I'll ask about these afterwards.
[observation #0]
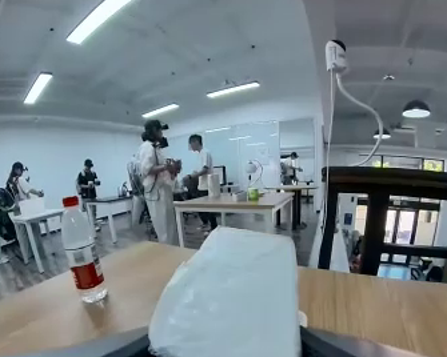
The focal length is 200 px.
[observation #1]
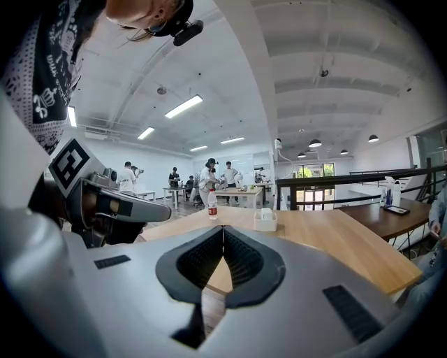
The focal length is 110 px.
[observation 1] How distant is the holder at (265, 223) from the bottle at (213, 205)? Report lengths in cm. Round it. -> About 37 centimeters.
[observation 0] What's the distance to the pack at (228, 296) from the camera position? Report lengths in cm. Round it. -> About 7 centimeters.
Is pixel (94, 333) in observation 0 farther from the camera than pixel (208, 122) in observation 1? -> No.
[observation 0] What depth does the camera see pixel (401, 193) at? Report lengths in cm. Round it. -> About 45 centimeters.
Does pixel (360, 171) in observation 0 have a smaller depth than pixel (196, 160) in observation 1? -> Yes.
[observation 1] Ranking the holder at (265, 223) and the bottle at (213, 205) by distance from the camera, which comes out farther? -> The bottle.
